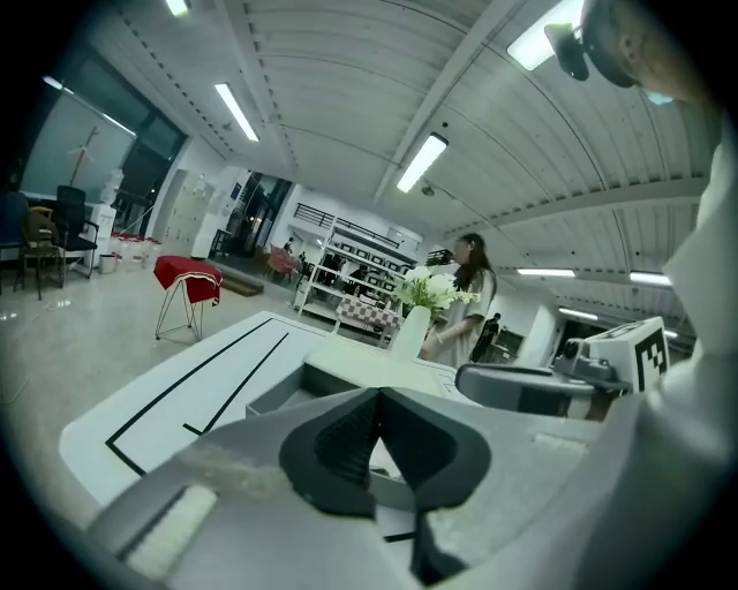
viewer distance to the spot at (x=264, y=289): 138.7 in
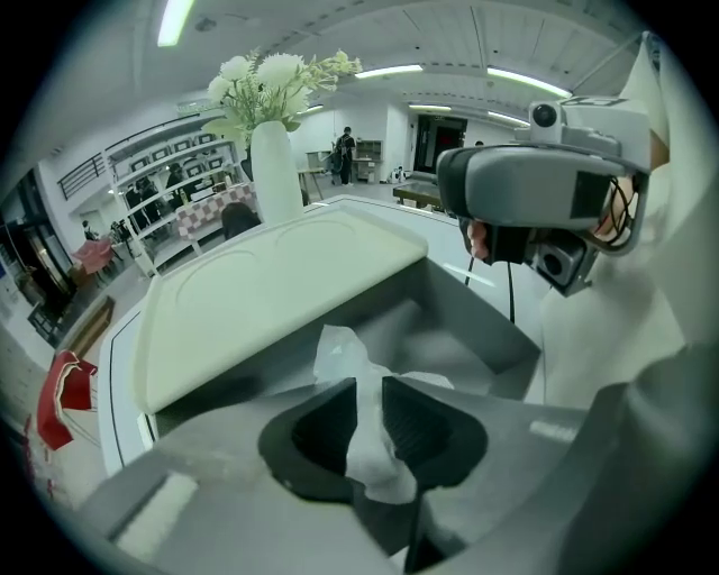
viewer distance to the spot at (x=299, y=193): 9.9 in
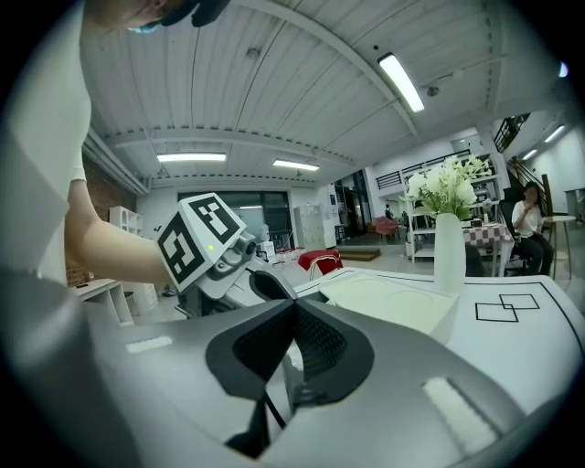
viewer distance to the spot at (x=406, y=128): 77.7 in
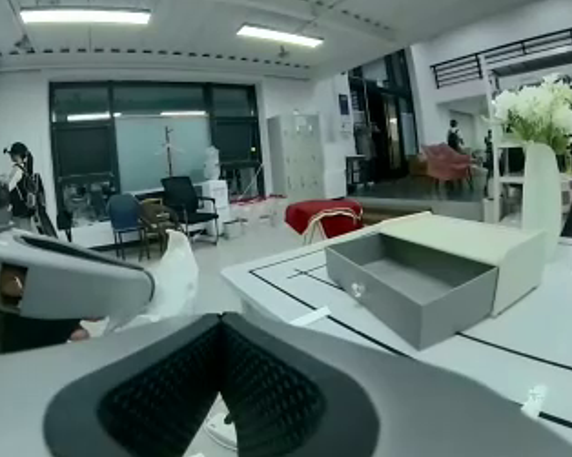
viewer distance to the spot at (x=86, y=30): 79.9 in
